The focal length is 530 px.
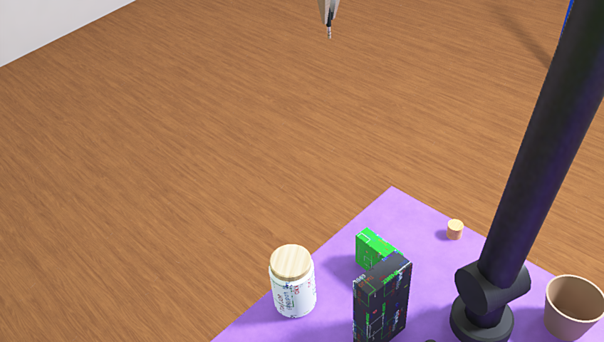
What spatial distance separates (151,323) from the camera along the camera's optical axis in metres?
2.02

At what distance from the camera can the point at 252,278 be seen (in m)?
2.14

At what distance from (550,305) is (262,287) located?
4.657 ft

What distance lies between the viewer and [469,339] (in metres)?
0.83

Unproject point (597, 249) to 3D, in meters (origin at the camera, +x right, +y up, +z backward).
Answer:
(1.196, -0.319, -2.133)

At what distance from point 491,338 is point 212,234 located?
5.449ft

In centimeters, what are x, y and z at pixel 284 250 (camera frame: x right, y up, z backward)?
(-2.9, -13.2, -87.6)

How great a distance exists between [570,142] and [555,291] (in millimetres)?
408

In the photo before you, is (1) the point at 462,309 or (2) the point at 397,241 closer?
(1) the point at 462,309

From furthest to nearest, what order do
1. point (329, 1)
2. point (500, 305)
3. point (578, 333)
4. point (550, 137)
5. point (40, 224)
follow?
point (40, 224)
point (329, 1)
point (578, 333)
point (500, 305)
point (550, 137)

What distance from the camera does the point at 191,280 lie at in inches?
84.78

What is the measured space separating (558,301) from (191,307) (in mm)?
1489

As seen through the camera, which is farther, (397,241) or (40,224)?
(40,224)

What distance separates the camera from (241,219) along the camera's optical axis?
2.39 metres

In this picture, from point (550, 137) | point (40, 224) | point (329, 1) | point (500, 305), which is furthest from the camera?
point (40, 224)

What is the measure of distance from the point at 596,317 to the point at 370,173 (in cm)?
176.1

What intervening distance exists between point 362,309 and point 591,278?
1639 millimetres

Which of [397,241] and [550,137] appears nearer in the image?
[550,137]

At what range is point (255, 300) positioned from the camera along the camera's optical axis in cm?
206.1

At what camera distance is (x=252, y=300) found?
2061mm

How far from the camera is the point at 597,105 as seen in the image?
1.732ft

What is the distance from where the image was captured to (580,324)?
0.80 meters

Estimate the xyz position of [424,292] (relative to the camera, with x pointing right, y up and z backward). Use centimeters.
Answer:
(21.8, -21.6, -93.5)
